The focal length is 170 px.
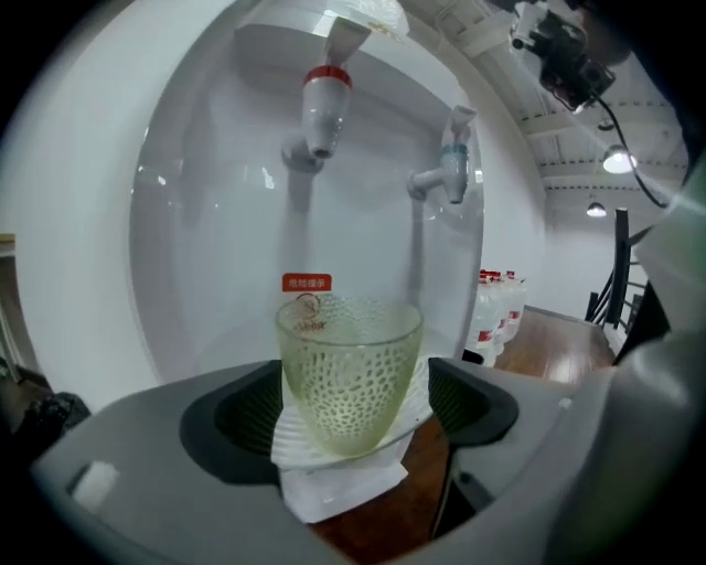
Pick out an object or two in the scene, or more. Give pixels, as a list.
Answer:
- red tap [322,105]
- blue tap [451,167]

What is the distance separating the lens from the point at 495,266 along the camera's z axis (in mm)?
1113

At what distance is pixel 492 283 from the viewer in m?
0.837

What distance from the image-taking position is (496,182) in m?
1.053

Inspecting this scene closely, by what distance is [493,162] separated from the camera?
1.023m

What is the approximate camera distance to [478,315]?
79.2 cm
